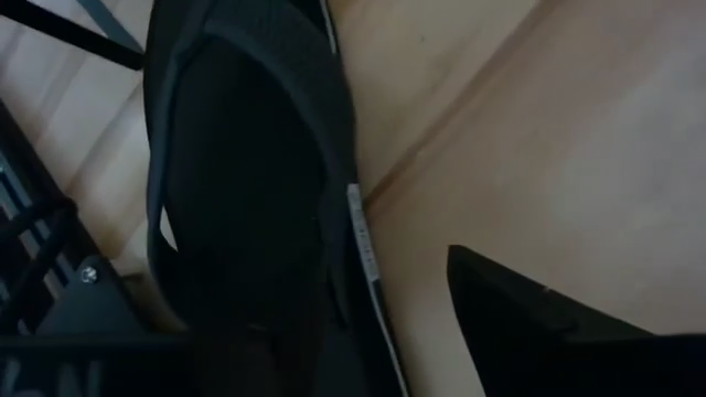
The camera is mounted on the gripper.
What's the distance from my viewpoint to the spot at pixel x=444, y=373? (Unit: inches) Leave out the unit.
5.7
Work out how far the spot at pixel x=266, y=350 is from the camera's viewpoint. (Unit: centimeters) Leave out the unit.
5.5
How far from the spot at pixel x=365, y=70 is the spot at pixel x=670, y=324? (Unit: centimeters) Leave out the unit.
14.7
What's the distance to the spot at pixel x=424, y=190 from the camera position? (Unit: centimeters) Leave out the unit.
14.8
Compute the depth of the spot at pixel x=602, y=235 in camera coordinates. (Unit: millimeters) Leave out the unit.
125
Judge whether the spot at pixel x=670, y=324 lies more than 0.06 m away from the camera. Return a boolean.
True
